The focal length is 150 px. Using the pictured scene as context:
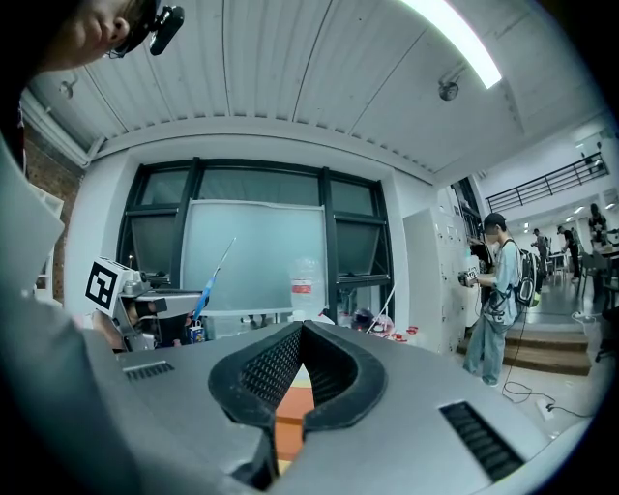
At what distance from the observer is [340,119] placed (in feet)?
4.265

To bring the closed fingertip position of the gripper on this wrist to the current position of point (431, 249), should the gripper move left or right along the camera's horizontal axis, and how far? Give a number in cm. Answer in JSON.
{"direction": "right", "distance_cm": 131.8}

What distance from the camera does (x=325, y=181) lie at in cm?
172.5

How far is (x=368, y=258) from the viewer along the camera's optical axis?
200.9cm

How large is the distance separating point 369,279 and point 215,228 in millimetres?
1868

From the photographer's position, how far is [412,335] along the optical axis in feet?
3.991

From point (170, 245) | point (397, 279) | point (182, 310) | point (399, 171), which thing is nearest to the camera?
point (182, 310)

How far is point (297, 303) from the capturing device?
1.007 meters

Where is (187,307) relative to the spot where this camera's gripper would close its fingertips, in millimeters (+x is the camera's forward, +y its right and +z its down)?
(68, -173, 35)

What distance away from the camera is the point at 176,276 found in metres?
1.166

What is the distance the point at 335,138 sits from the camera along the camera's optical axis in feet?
4.899

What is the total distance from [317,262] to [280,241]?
0.652 meters

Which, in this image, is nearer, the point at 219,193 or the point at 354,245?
the point at 219,193

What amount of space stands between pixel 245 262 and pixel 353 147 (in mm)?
1865

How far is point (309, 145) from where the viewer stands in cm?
145.7

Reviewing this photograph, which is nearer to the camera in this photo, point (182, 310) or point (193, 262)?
point (182, 310)

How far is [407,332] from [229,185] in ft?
8.738

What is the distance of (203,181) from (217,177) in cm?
17.7

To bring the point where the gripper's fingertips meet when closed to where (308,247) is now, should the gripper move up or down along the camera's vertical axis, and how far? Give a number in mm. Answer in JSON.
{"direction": "up", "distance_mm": 77}

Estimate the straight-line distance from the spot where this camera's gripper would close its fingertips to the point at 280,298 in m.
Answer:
1.495

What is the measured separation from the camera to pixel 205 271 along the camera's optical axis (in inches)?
51.80

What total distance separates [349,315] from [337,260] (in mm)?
996

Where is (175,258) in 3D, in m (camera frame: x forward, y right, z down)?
(1.173, -1.319, 0.095)

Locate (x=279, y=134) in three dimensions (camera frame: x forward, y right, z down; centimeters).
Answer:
(132.8, -30.4, -123.4)

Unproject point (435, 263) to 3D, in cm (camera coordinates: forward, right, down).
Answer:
(121.8, 132.1, 14.7)

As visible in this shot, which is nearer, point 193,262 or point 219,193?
point 193,262

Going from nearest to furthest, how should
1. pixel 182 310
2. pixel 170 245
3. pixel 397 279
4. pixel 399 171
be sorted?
pixel 182 310 < pixel 170 245 < pixel 397 279 < pixel 399 171
